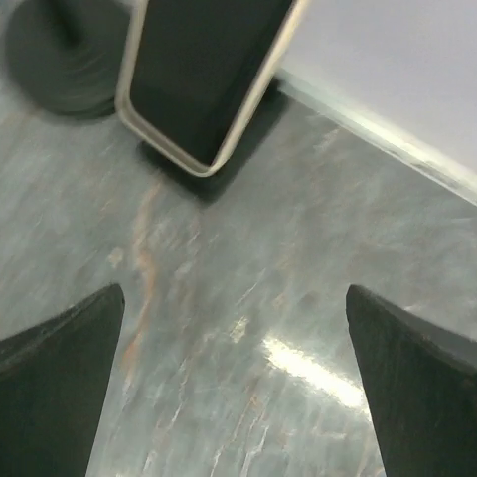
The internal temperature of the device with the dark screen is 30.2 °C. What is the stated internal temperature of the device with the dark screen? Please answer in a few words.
30.2 °C
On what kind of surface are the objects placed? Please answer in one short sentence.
They are on a glossy grey surface with a marble-like pattern.
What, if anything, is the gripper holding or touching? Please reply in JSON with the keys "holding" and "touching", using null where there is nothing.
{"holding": null, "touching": null}
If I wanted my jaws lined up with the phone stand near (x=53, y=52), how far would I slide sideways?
left by 0.134 m
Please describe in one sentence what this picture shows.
A light-rimmed device with a dark screen rests on a dark support beside a round dark base, on a grey, marble-patterned surface, with two dark gripper fingers visible at the lower edges.
